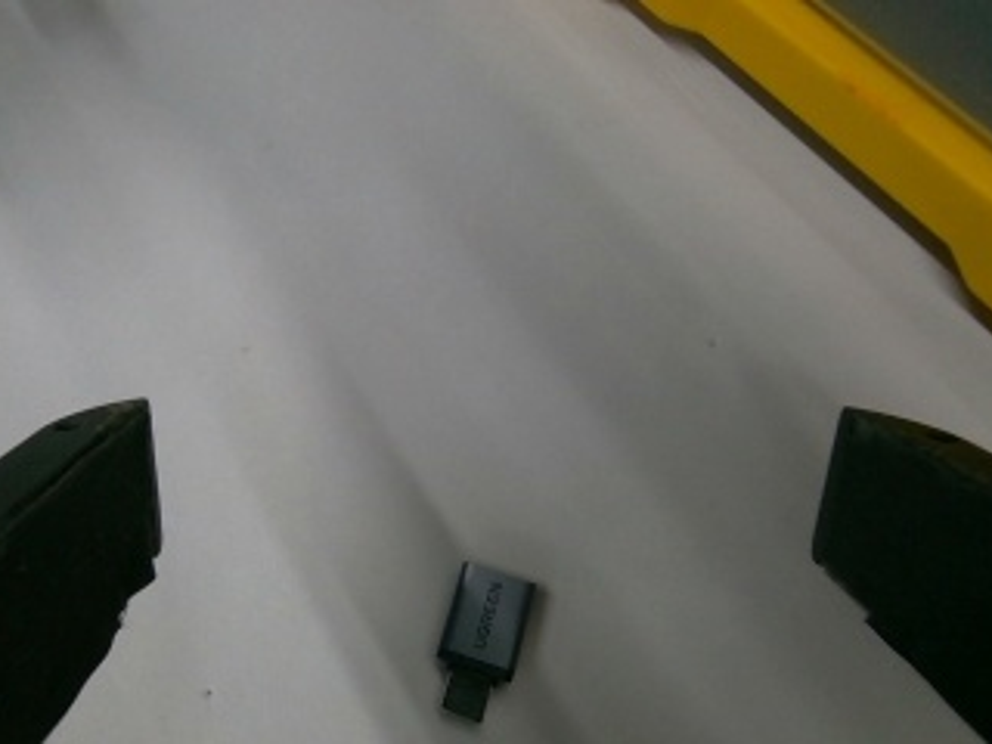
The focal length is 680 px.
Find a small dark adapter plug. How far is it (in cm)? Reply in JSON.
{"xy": [494, 596], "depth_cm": 12.6}
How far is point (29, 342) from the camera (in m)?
0.17
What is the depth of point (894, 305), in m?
0.15
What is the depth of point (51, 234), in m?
0.18
